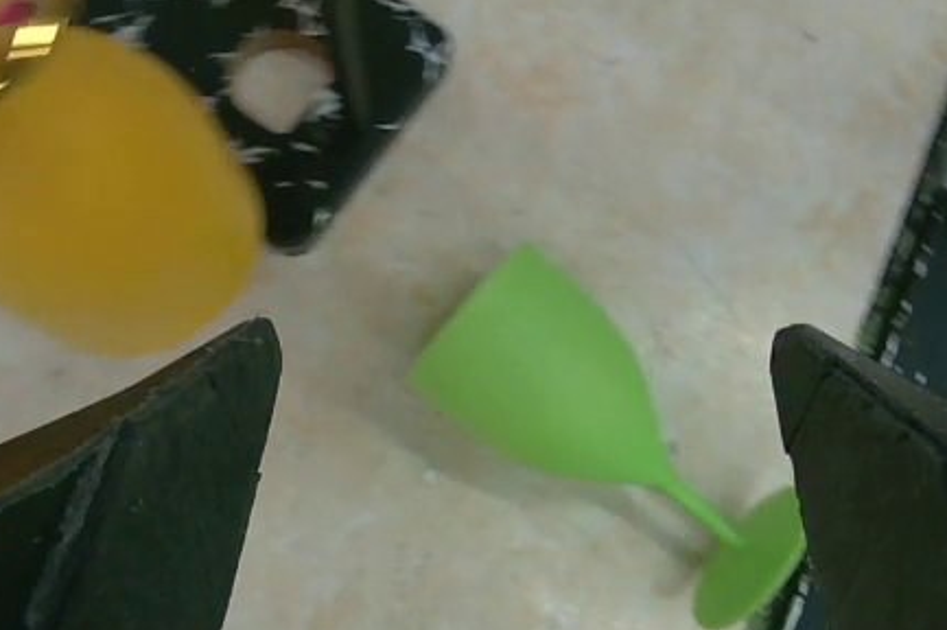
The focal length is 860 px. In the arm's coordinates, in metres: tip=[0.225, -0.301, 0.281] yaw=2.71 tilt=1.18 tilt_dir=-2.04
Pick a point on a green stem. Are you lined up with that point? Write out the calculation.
Green stem: at (676, 488)
Going straight down, the gripper lands at: (486, 438)
Offset right in the image ≈ 0.083 m
Offset up in the image ≈ -0.019 m
Image right, in the arm's axes = (cos(yaw), sin(yaw)) = (cos(2.71), sin(2.71)) = (-0.908, 0.418)
Image up, in the arm's axes = (-sin(yaw), cos(yaw)) = (-0.418, -0.908)
Move = offset right × image right + offset up × image up = 0.083 × (-0.908, 0.418) + (-0.019) × (-0.418, -0.908) = (-0.067, 0.052) m
Target = tip + move = (0.225, -0.301) + (-0.067, 0.052) = (0.158, -0.249) m
Distance to move = √((-0.067)² + 0.052²) = 0.085 m
Lined up (within 0.02 m)? 0.085 ≥ 0.02, so no
